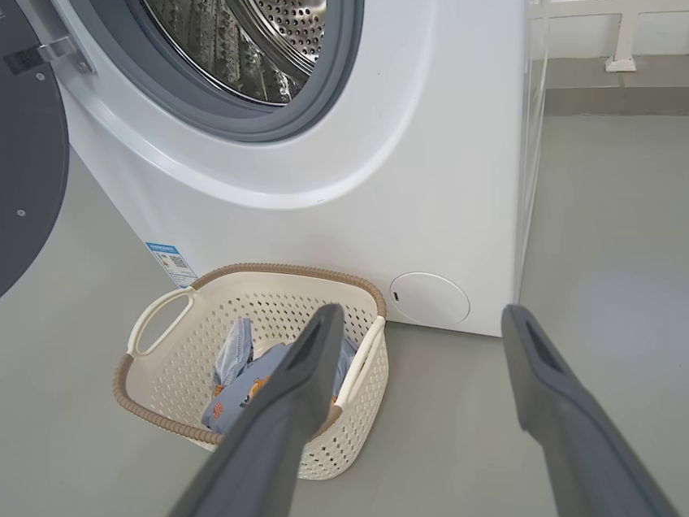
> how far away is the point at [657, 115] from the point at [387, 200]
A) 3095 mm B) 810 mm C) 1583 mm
B
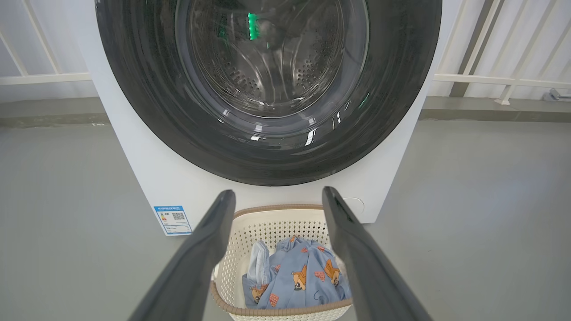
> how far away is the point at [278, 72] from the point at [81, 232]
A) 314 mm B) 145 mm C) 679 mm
C
